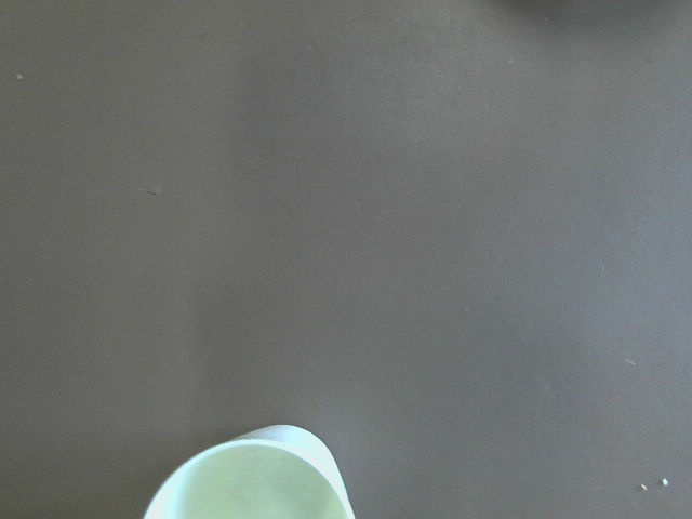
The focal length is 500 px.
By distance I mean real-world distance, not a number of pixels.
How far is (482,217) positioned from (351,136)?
3.32 inches

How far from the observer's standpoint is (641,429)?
0.835 ft

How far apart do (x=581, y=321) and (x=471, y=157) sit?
10.5 centimetres

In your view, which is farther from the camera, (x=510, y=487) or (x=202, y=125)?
(x=202, y=125)

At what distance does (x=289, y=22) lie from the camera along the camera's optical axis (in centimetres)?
28.7

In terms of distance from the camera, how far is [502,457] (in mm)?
253

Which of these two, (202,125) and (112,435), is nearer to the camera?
(112,435)

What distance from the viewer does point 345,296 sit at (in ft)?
0.87

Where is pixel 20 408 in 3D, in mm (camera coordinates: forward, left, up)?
(259, 171, -78)

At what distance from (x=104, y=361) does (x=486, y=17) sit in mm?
284

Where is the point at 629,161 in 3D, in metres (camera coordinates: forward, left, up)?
(0.274, -0.155, 0.053)

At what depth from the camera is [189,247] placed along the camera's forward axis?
27.0 centimetres

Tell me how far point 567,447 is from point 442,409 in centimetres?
6.5

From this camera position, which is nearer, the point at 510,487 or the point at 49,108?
the point at 510,487

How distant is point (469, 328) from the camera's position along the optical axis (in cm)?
26.3

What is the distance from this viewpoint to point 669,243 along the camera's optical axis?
26.7 centimetres

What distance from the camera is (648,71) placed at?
28.1 cm

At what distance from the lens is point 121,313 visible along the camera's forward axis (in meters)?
0.27

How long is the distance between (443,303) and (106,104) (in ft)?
0.71

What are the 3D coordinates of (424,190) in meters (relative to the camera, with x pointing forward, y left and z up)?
(0.273, -0.042, 0.037)

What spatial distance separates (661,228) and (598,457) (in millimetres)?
125
